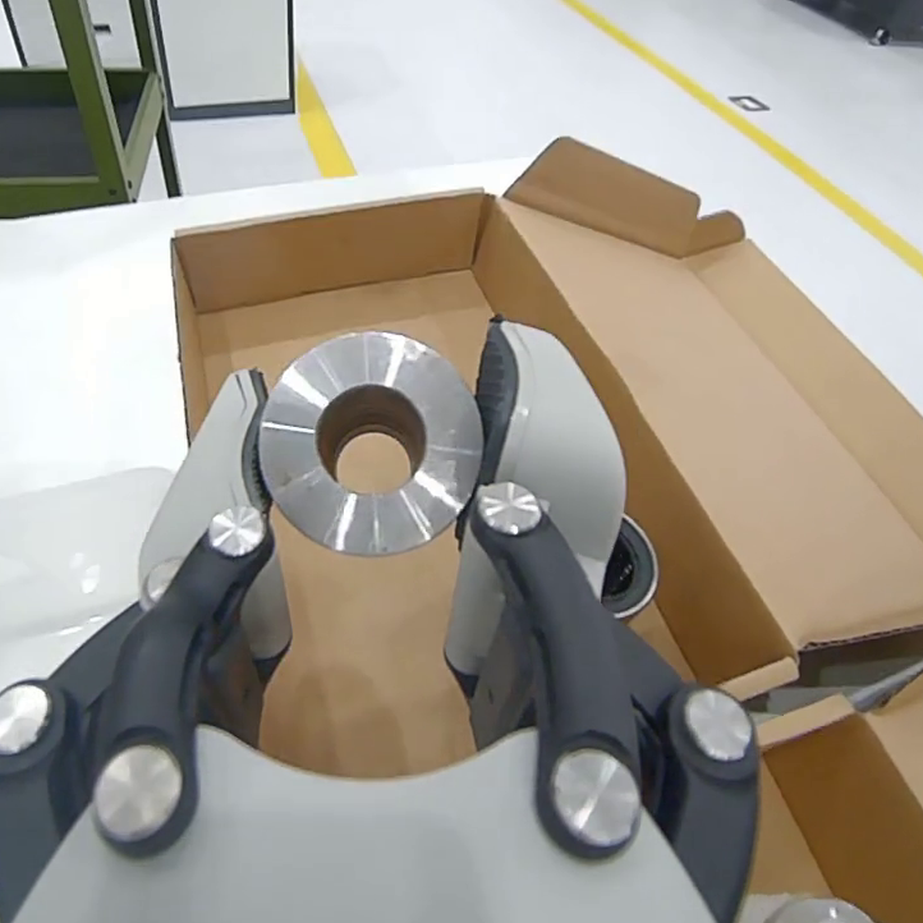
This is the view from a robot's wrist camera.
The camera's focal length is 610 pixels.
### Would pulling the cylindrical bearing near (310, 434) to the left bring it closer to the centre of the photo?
No.

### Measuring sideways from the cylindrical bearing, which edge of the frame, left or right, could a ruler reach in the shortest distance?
Left.

